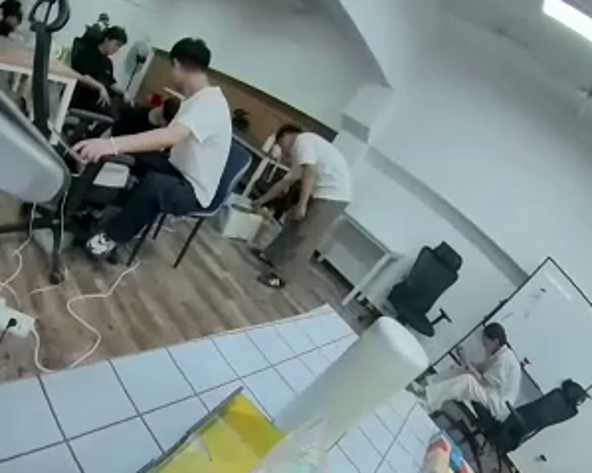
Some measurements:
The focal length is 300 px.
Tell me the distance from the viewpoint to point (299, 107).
407.6 cm.
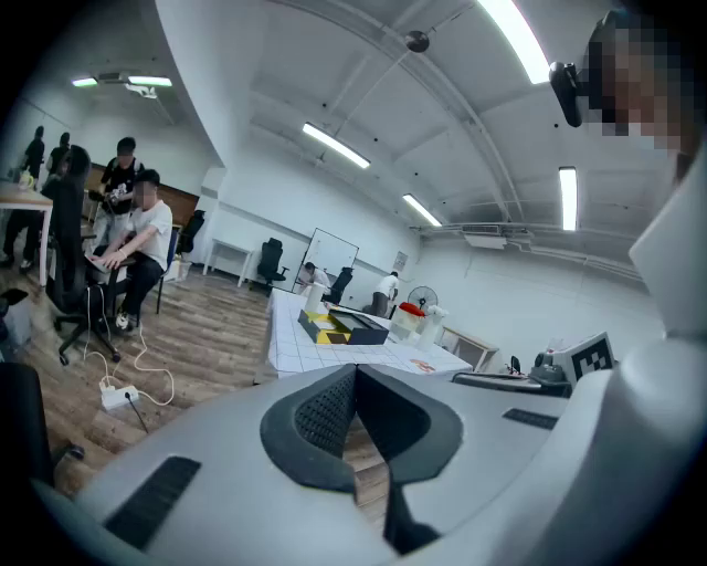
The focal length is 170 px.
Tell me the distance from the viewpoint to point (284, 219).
344.6 cm.
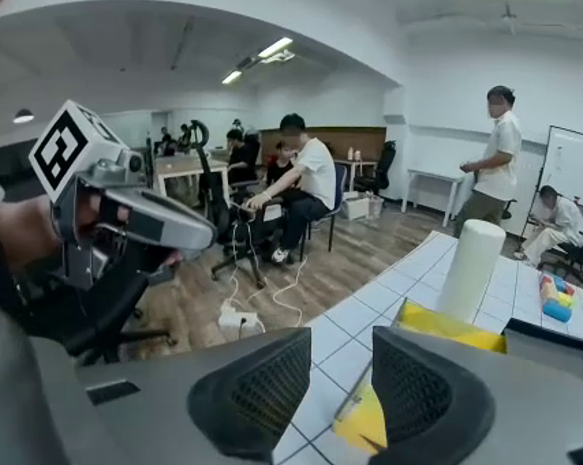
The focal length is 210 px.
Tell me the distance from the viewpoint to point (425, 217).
282.1 cm.
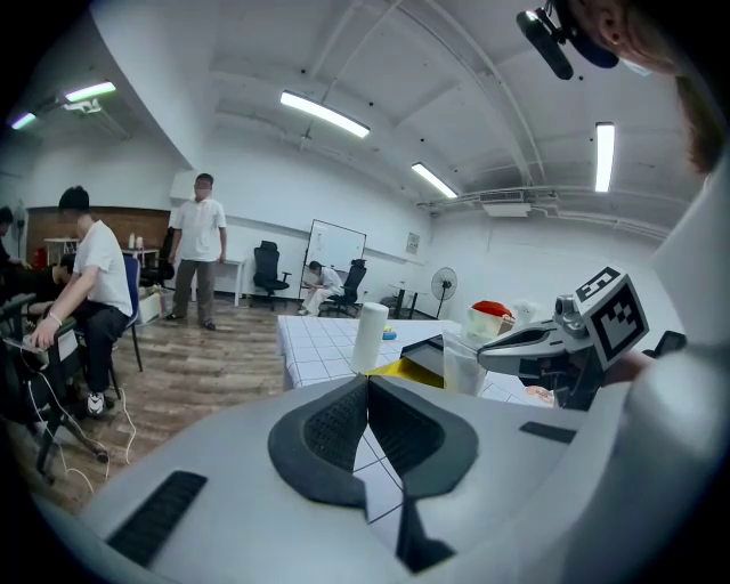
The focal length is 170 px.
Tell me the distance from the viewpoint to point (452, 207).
421.5 cm.
